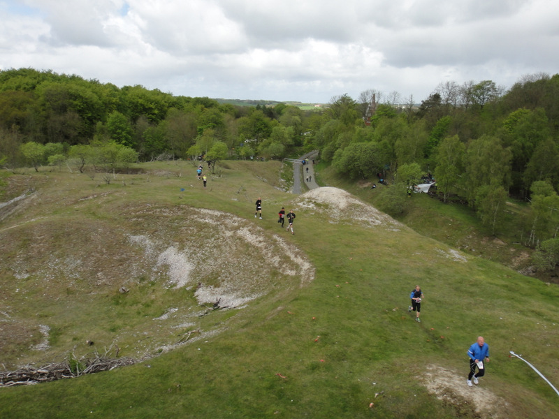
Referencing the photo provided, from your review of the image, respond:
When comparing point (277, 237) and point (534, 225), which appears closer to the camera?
point (277, 237)

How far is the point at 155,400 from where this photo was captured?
1558cm

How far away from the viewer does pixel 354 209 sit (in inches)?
1983

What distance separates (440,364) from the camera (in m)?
17.9

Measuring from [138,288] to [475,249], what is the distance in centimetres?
6001

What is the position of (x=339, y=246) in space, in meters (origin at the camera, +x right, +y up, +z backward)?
(6.57, -4.11, -36.88)

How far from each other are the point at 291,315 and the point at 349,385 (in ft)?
23.3

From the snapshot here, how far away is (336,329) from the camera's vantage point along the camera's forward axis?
21.4m

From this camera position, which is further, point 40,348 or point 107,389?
point 40,348

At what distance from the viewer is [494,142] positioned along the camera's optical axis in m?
68.2

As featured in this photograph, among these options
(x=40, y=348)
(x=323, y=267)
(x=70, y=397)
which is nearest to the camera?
(x=70, y=397)

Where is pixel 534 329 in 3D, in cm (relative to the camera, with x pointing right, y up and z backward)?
(1724, -814, -2262)

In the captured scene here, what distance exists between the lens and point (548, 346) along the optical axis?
2077cm

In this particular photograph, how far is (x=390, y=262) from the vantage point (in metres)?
33.6

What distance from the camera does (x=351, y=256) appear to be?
34469 mm

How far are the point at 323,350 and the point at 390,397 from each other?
4.80 meters

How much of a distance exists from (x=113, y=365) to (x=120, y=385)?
288 centimetres

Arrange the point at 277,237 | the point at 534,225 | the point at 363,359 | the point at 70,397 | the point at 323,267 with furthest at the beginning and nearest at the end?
the point at 534,225
the point at 277,237
the point at 323,267
the point at 363,359
the point at 70,397

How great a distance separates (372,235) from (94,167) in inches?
2152

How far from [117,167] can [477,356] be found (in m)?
73.7

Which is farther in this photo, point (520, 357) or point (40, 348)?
point (40, 348)

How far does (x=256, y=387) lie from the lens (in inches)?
647

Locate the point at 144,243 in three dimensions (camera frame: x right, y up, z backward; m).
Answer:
(-16.20, -4.06, -40.16)
